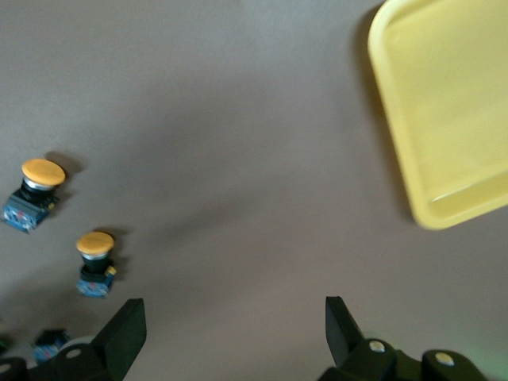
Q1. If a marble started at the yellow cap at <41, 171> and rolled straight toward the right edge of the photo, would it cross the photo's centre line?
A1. yes

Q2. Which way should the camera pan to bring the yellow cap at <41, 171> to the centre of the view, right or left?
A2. left

